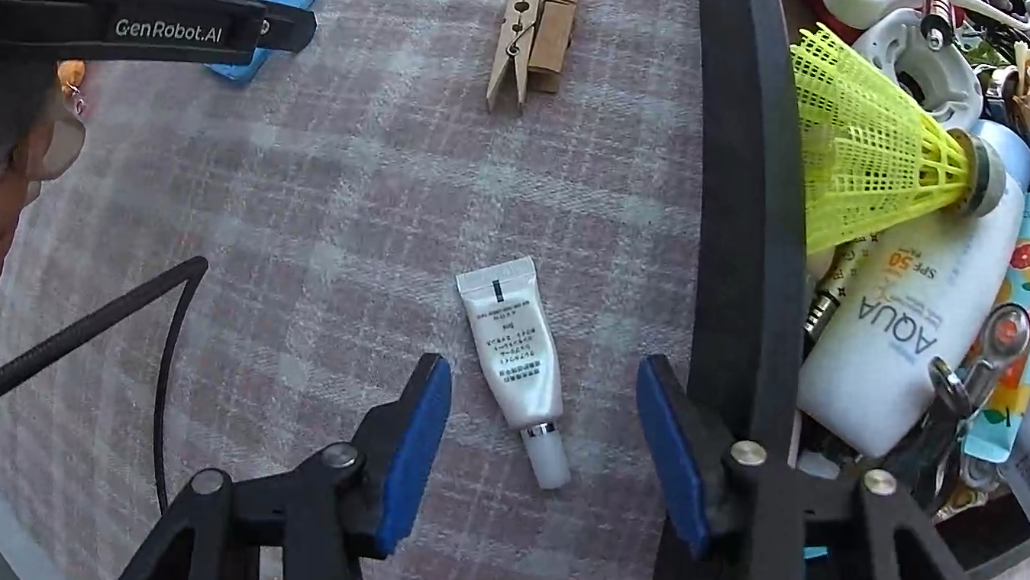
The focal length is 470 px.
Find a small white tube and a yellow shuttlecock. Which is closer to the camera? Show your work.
Small white tube: at (515, 351), depth ≈ 13.4 cm
Yellow shuttlecock: at (878, 161), depth ≈ 8.7 cm
Compare the depths: 8.7 < 13.4
Answer: yellow shuttlecock
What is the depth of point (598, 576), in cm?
12.1
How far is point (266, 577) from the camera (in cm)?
11.8
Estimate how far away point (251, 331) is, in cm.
14.1
